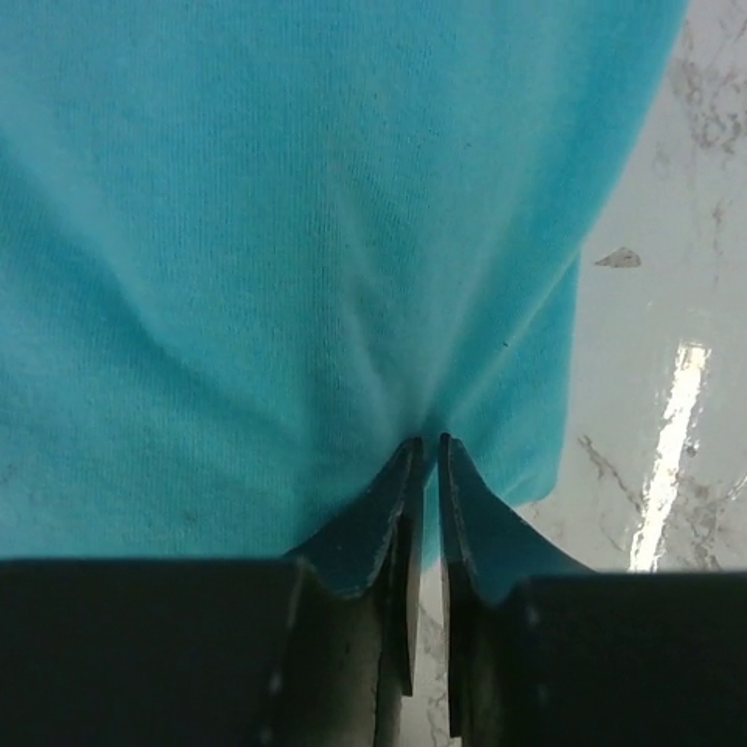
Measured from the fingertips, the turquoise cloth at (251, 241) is 7.1 centimeters away.
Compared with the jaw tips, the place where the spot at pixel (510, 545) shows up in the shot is lower.
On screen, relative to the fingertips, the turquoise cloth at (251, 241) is higher.
